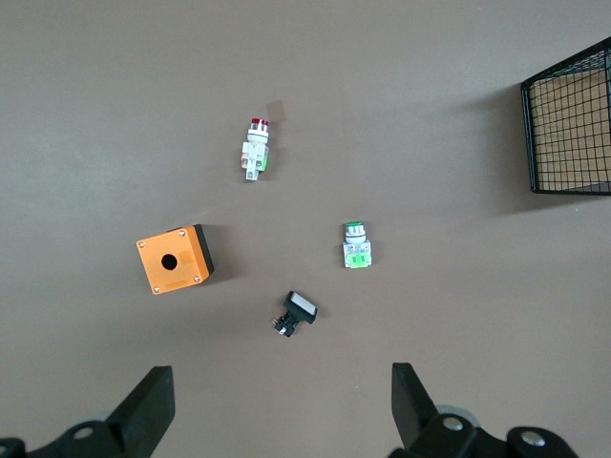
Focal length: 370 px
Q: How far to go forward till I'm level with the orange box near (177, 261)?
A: Around 33.1 centimeters
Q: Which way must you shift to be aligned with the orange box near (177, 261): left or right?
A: Left
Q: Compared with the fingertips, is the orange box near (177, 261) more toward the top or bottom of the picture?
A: Top
